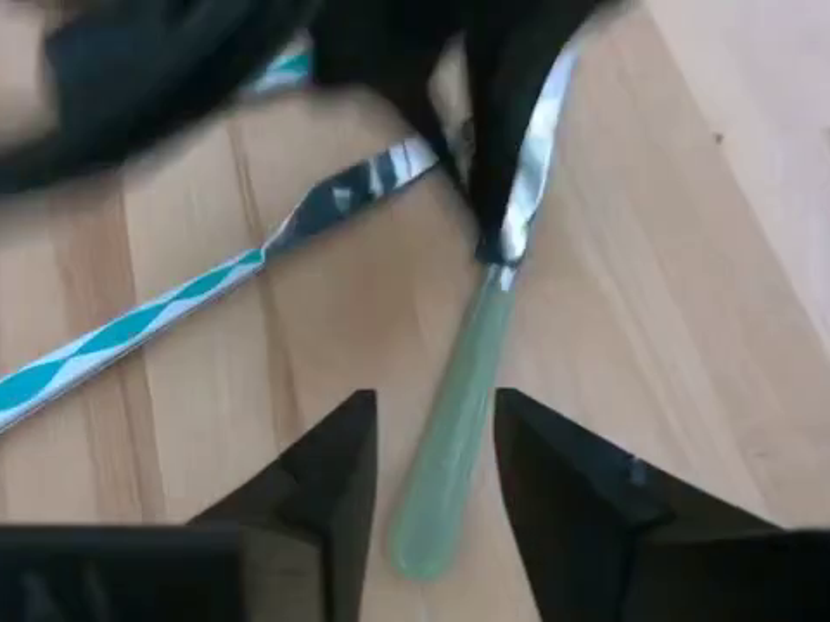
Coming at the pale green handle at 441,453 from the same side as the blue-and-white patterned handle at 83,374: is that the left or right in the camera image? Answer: left
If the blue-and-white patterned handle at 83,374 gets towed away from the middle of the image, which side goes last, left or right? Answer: right
